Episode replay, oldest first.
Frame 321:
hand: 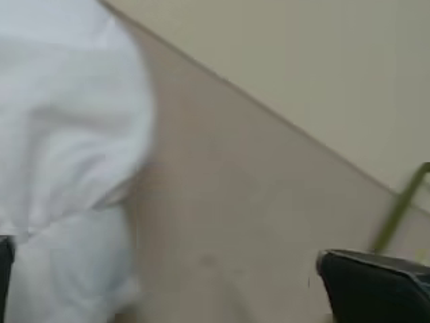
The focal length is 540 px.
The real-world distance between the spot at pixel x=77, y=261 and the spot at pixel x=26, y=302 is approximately 0.015 metres.
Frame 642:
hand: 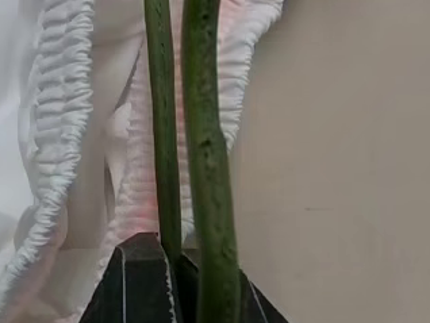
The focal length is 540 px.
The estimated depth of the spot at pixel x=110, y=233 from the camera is 0.117 metres.
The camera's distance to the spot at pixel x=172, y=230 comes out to 0.090 metres.
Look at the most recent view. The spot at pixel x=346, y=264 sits 0.166 metres from the camera.
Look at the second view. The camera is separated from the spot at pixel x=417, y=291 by 0.171 metres.
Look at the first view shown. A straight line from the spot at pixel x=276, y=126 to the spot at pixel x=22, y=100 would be 0.132 metres long.
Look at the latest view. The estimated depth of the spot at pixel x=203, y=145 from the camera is 0.064 metres.
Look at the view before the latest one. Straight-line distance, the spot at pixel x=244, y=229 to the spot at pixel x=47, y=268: 0.093 metres.
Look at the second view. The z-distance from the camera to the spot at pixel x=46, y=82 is 0.106 metres.
